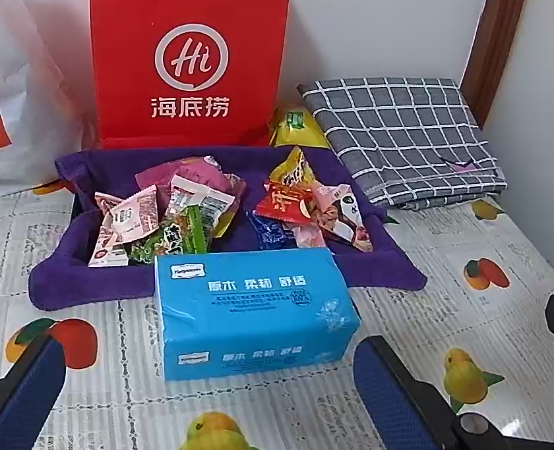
**Compute the norm of the vector from the point at x=506, y=345 to the point at x=384, y=371.
1: 0.38 m 2: 0.71 m**
1

**Need depth of the point at x=510, y=208 from the camera.
1: 0.72 m 2: 0.34 m**
1

**Hey, which is nearer the camera, the point at x=444, y=344 or the point at x=353, y=62?
1: the point at x=444, y=344 2: the point at x=353, y=62**
1

**What's the depth of the point at x=384, y=371 in this frame?
1: 0.10 m 2: 0.36 m 3: 0.19 m 4: 0.67 m**
1

**between the point at x=502, y=204 and the point at x=506, y=345 which is further from camera
1: the point at x=502, y=204 2: the point at x=506, y=345**
1

**Please report the distance between the lens and the point at x=456, y=313.
1: 0.72 m 2: 0.41 m**
2

